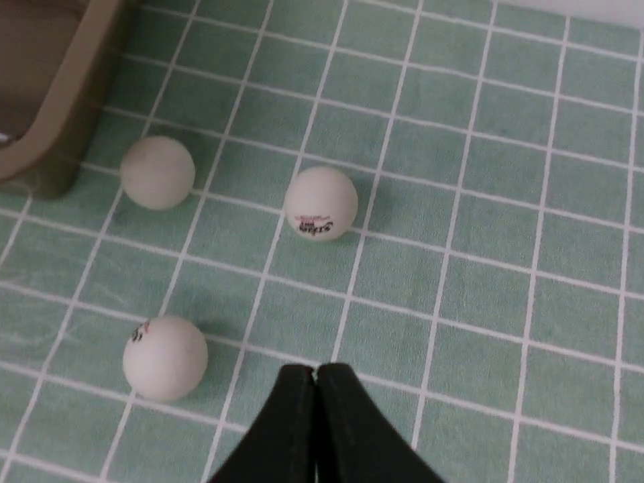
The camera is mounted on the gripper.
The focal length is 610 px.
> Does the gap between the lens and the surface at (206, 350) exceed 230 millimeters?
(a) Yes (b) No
a
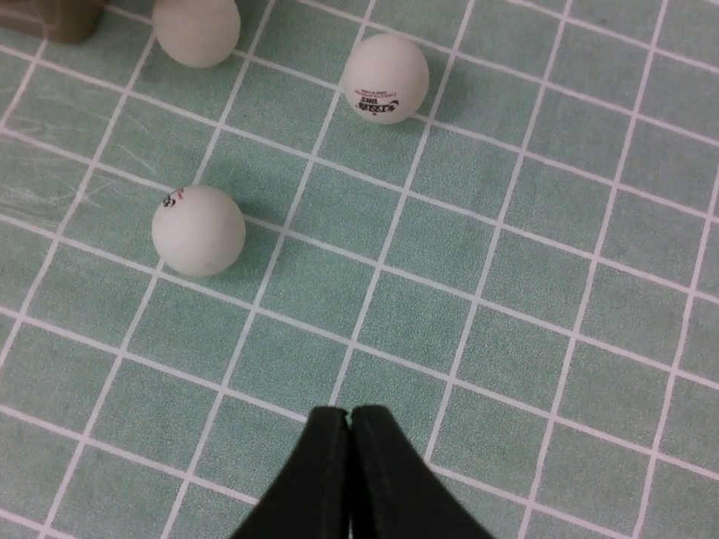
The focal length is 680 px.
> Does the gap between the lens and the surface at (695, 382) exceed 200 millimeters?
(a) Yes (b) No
a
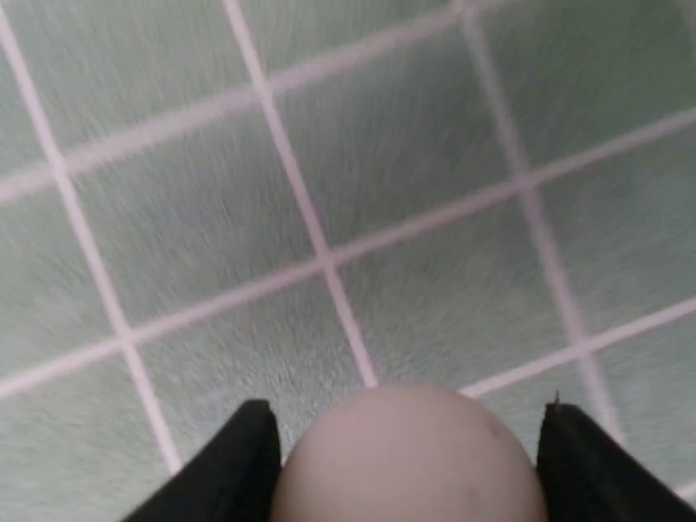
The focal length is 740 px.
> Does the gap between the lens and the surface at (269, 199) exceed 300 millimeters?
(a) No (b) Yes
a
